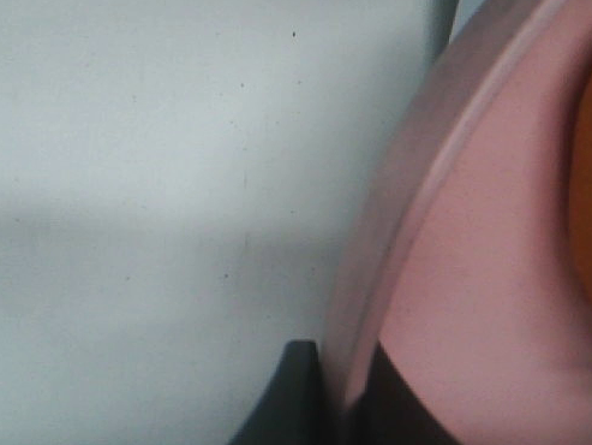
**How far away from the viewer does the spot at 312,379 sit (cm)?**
10

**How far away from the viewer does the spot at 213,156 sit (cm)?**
18

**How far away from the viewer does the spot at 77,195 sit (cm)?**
17

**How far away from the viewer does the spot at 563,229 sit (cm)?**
13

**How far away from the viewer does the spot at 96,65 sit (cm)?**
17

